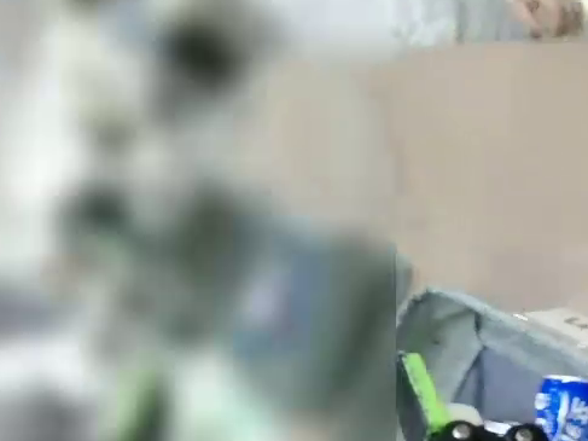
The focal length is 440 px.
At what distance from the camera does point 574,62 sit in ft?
1.230

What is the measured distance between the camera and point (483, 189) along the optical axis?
0.431m

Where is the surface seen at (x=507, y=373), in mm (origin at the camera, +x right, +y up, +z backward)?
(184, -128, -325)

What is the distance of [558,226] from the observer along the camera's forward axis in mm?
343

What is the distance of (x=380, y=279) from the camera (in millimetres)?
466

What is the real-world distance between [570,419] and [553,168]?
0.234 metres

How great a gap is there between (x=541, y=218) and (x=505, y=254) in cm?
5.0

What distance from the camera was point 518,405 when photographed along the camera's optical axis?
30.4cm

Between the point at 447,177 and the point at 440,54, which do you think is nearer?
the point at 447,177

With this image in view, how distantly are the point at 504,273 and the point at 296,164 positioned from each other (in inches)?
19.05

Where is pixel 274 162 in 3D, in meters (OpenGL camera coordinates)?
(-0.038, 0.117, -0.873)

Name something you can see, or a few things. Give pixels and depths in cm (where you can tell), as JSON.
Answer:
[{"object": "basket", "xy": [466, 318]}, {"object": "blue-and-white can", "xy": [572, 428], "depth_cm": 23.3}]

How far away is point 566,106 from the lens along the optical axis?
14.58 inches

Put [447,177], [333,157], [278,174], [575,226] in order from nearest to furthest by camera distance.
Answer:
[575,226] → [447,177] → [333,157] → [278,174]

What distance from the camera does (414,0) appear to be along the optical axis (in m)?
0.592

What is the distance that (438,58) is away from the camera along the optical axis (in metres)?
0.565

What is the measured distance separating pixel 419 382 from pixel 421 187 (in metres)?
0.418

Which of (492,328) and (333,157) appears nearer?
(492,328)
